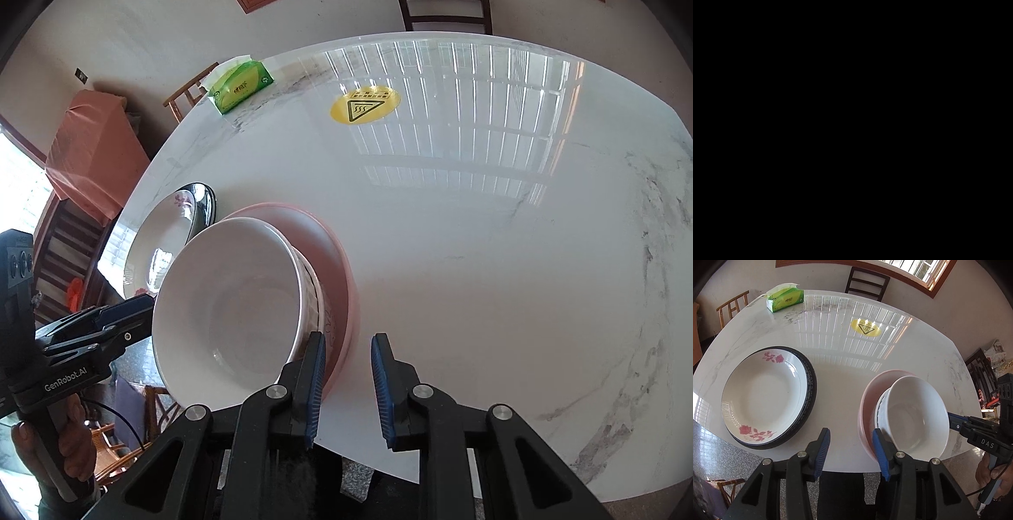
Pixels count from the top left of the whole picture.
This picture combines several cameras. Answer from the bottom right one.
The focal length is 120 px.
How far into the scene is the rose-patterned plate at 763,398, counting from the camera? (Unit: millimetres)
176 millimetres

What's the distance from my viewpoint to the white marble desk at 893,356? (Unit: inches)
12.3 inches

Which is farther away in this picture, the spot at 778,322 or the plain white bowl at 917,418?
the spot at 778,322

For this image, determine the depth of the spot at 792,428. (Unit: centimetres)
14.7 centimetres

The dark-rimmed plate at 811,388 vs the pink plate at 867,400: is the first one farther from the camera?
yes

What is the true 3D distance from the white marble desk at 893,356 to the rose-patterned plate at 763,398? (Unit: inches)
12.8 inches

